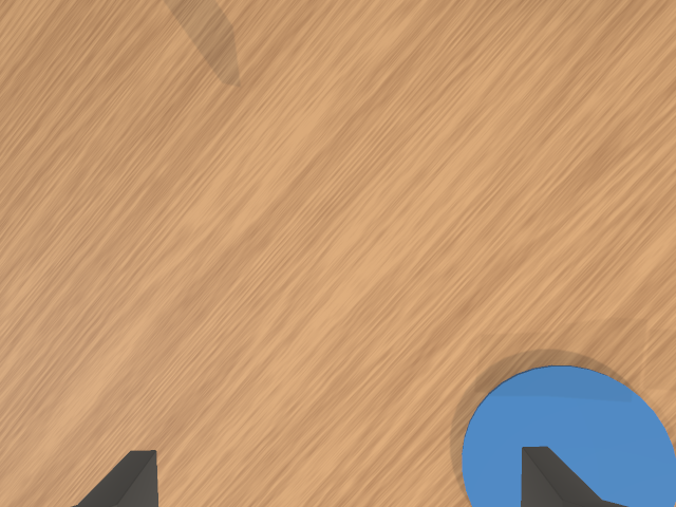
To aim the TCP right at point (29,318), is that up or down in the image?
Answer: Up.
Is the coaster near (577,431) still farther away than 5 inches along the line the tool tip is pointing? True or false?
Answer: False.
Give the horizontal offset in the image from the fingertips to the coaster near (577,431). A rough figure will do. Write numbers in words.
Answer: Four inches right.
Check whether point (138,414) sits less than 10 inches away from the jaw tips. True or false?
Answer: True.
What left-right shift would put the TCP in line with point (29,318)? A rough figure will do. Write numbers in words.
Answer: Seven inches left.
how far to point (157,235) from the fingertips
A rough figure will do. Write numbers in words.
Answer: Seven inches.
